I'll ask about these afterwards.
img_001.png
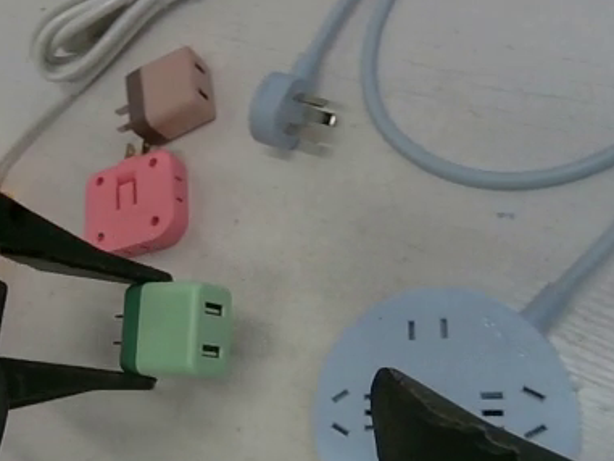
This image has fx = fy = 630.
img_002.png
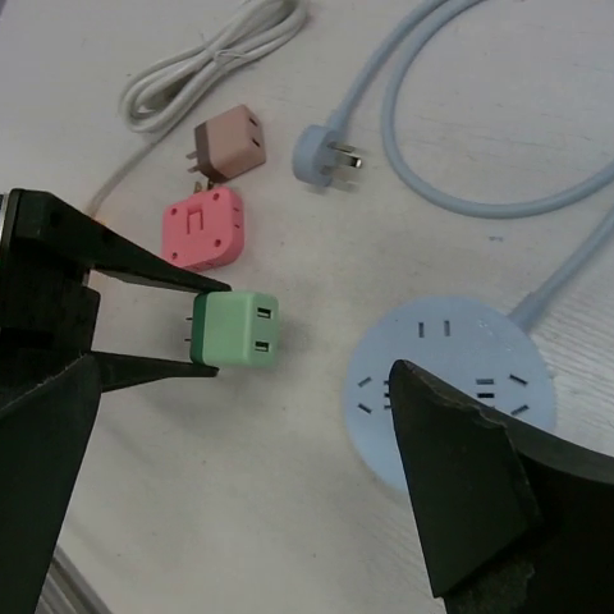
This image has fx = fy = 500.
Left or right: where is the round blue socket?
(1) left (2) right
(2) right
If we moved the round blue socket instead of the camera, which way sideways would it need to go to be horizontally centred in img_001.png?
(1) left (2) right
(1) left
